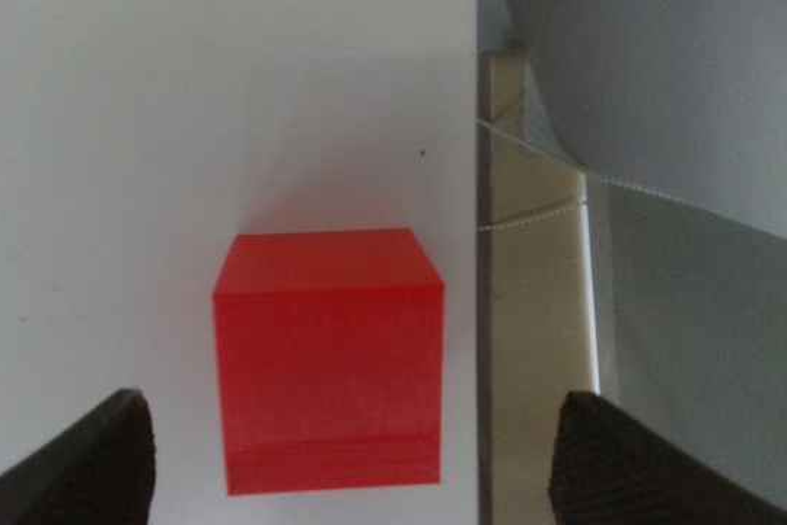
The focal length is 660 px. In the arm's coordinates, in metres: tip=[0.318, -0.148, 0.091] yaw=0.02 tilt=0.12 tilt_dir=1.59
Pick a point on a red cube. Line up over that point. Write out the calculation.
Red cube: pixel (328, 358)
Where the gripper would land: (351, 376)
Gap right in the image ≈ -0.005 m
Gap up in the image ≈ 0.004 m
Image right, in the arm's axes = (cos(yaw), sin(yaw)) = (cos(0.02), sin(0.02)) = (1.000, 0.020)
Image up, in the arm's axes = (-sin(yaw), cos(yaw)) = (-0.020, 1.000)
Move = gap right × image right + gap up × image up = -0.005 × (1.000, 0.020) + 0.004 × (-0.020, 1.000) = (-0.005, 0.004) m
New position = tip + move = (0.318, -0.148) + (-0.005, 0.004) = (0.313, -0.144) m
Distance to move = √((-0.005)² + 0.004²) = 0.006 m
Lined up before moving (within 0.02 m)? 0.006 < 0.02, so yes
